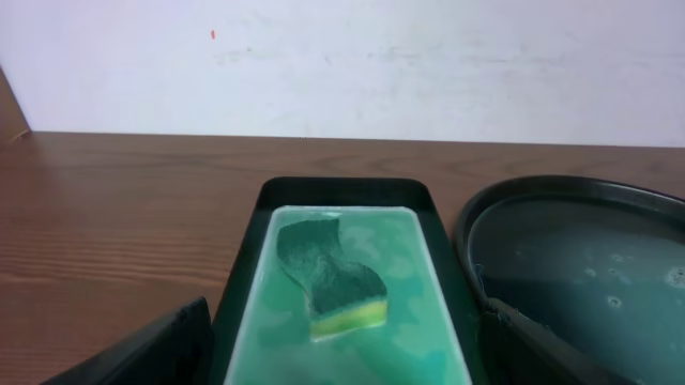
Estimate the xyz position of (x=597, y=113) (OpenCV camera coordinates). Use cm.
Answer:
(42.8, -13.6, 58.4)

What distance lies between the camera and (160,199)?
1.437 feet

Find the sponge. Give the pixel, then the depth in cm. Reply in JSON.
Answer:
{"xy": [333, 283], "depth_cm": 28.1}

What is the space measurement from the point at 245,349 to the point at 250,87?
16.74 inches

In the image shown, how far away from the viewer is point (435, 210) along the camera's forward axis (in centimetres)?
37.3

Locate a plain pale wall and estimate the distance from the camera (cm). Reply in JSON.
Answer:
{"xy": [429, 54], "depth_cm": 53.3}

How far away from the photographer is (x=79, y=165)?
511 mm

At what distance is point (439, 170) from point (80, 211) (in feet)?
1.545

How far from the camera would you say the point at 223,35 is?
0.521m

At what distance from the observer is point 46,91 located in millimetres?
570

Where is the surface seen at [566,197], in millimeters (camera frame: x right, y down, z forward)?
(289, 5, 451)

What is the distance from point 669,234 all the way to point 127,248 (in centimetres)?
59.1

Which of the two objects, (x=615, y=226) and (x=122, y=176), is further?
(x=122, y=176)

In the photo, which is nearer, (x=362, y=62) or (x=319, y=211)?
(x=319, y=211)

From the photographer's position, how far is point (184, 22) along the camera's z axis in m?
0.513

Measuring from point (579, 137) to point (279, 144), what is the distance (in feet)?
1.715

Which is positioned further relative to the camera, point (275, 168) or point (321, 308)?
point (275, 168)

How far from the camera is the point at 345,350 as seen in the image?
0.854 feet

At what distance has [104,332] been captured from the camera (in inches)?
10.77
